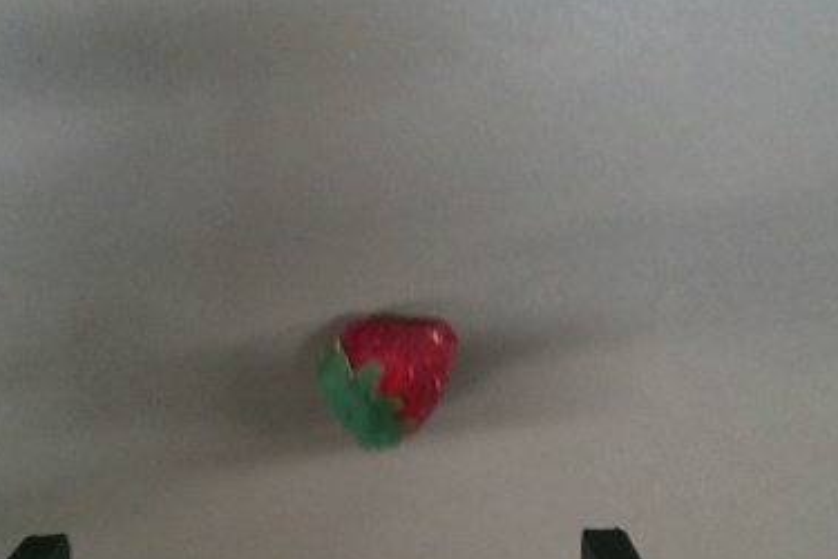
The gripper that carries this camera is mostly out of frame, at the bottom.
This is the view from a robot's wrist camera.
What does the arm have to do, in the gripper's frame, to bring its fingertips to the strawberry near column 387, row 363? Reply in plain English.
The three-part move needed to put the fingertips on the strawberry near column 387, row 363 is 0.5 inches to the right, 0.8 inches up and 2.1 inches forward.
